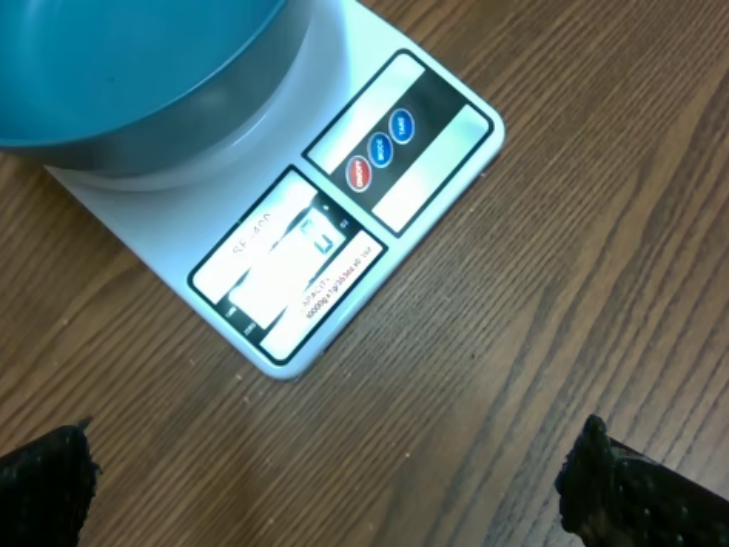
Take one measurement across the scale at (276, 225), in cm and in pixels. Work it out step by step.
True size ~ 15.0 cm
Opposite edges: (166, 281), (399, 32)
Apparent size = sqrt((399 - 166)**2 + (281 - 32)**2) = 341 px
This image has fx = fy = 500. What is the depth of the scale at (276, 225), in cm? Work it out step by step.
Distance = focal length * true size / apparent size = 500 * 15.0 / 341 = 22.0 cm
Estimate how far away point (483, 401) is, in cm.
21.1
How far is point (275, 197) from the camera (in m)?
0.213
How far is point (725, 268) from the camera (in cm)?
21.3
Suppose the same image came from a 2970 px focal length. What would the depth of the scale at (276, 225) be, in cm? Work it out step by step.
Distance = focal length * true size / apparent size = 2970 * 15.0 / 341 = 130.6 cm
